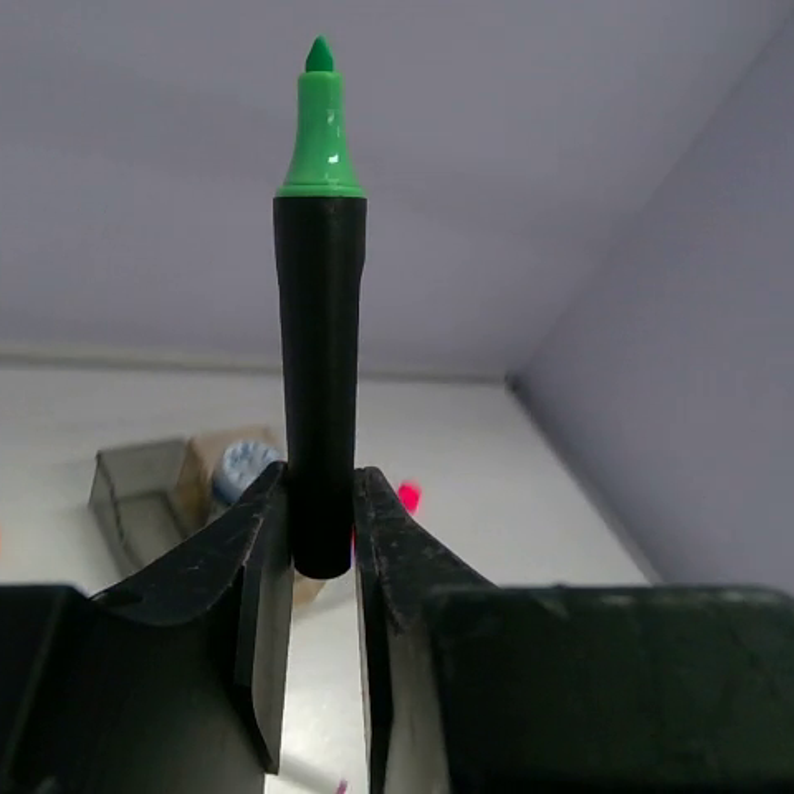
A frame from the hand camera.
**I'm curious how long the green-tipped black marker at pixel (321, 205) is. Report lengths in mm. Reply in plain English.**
About 100 millimeters, I think.

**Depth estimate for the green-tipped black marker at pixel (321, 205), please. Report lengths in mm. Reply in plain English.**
It's about 105 millimeters away.

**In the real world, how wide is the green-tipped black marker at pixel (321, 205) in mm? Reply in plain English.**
Best guess: 14 millimeters.

